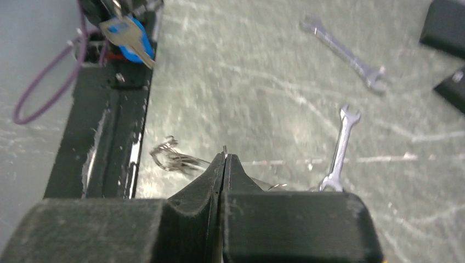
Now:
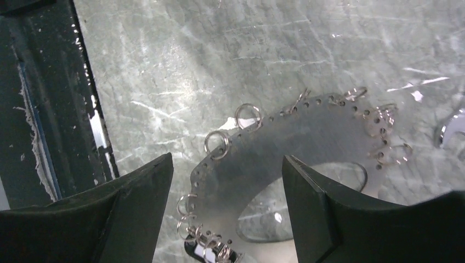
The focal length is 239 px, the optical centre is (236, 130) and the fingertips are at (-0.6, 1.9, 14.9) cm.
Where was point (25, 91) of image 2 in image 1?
[102, 122]
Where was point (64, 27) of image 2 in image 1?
[140, 100]
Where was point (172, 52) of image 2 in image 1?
[193, 123]
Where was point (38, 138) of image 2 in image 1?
[94, 148]
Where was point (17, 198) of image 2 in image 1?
[56, 182]
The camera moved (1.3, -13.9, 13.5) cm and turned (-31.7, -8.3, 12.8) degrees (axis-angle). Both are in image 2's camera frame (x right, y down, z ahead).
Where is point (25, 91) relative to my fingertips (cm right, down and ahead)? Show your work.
Match in image 1: (102, 122)
Lens distortion: small
Corrected for the turn = (102, 122) rotated by (31.7, 8.3, -12.8) degrees = (115, 11)
Disparity in x = 115 - 25 = 90 px
Pixels from centre = 115 - 236 = -121 px
Depth = (focal length · move right - pixels from centre · move ahead) / disparity = (239 · 1.3 - (-121) · 13.5) / 90 = (310.7 - (-1633.5)) / 90 = 1944.2 / 90 = 21.6 cm
Right of the camera ≈ -19.4 cm
Down from the camera ≈ -3.5 cm
Offset = (right, down, depth) - fingertips = (-19.4, -3.5, 21.6) - (-0.6, 1.9, 14.9) = (-18.8, -5.4, 6.7) cm
Is that point where the fingertips would close? no
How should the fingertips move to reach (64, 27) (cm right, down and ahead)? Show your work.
Match in image 1: (140, 100)
Lens distortion: small
Corrected for the turn = (140, 100) rotated by (31.7, 8.3, -12.8) degrees = (140, -29)
Disparity in x = 140 - 64 = 76 px
Pixels from centre = 140 - 236 = -96 px
Depth = (focal length · move right - pixels from centre · move ahead) / disparity = (239 · 1.3 - (-96) · 13.5) / 76 = (310.7 - (-1296)) / 76 = 1606.7 / 76 = 21.1 cm
Right of the camera ≈ -15.4 cm
Down from the camera ≈ -9.3 cm
Offset = (right, down, depth) - fingertips = (-15.4, -9.3, 21.1) - (-0.6, 1.9, 14.9) = (-14.8, -11.2, 6.2) cm
Is that point where the fingertips would close? no
